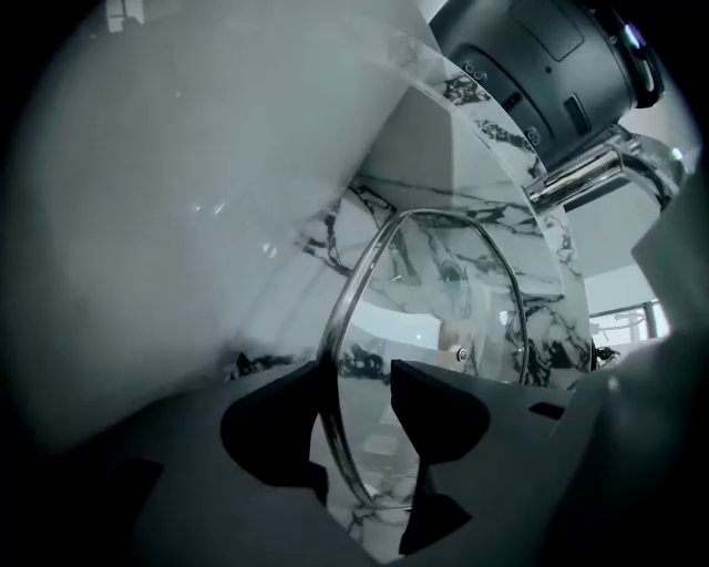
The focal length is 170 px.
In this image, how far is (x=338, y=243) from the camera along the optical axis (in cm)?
17.3

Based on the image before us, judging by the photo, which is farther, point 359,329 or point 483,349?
point 483,349

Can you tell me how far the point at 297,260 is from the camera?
5.98 inches

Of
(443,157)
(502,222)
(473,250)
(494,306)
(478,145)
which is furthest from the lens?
(494,306)

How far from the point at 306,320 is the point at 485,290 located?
1.016 feet

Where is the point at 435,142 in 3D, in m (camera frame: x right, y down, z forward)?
(0.081, -0.135, 0.125)

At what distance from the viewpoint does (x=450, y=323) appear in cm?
20.7

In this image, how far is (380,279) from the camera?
0.181 metres

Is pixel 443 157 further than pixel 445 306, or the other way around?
pixel 445 306

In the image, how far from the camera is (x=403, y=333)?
6.92 inches

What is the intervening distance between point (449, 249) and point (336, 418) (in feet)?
0.856

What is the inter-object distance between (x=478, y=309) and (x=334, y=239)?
255 mm

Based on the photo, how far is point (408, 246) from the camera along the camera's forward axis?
0.209 m

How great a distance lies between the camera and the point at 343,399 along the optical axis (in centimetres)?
13.6

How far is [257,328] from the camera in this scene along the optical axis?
12.5 centimetres

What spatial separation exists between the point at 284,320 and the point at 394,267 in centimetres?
13.2

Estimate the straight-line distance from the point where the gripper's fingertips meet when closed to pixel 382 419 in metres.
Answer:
0.097

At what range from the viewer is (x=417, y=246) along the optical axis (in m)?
0.216

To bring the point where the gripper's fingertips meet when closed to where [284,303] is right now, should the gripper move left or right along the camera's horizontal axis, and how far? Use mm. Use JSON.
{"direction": "left", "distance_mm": 67}

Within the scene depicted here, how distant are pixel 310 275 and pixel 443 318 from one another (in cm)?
17.7

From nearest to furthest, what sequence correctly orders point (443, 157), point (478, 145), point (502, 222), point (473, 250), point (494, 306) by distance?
point (478, 145)
point (443, 157)
point (502, 222)
point (473, 250)
point (494, 306)

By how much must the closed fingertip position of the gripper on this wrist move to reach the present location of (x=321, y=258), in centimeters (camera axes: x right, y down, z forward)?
(-3.8, -7.6, 5.2)

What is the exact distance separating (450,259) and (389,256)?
0.118 metres

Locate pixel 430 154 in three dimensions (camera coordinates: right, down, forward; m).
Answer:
(0.079, -0.130, 0.138)

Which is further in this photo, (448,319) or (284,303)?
(448,319)

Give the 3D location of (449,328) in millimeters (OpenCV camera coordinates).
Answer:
(131, 64, 204)

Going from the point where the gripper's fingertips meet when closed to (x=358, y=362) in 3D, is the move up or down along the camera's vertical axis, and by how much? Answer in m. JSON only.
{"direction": "down", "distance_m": 0.024}
